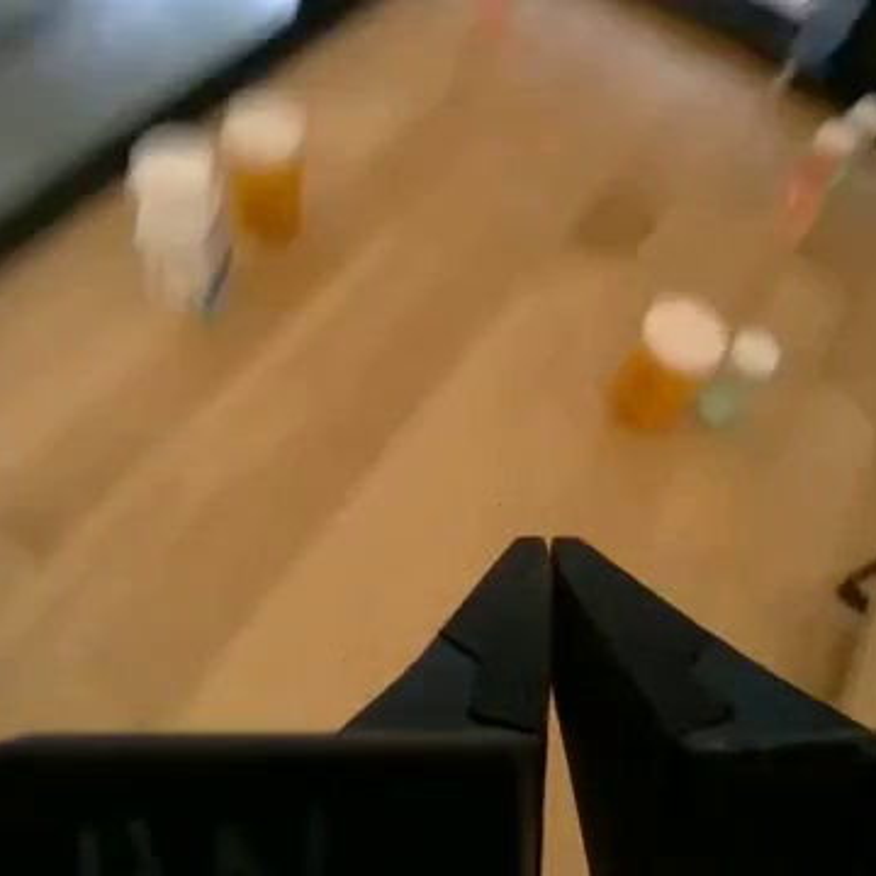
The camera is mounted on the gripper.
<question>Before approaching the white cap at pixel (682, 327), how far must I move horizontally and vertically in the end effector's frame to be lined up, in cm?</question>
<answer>right: 10.1 cm, then down: 2.8 cm</answer>
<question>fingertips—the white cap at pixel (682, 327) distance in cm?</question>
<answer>33.4 cm</answer>
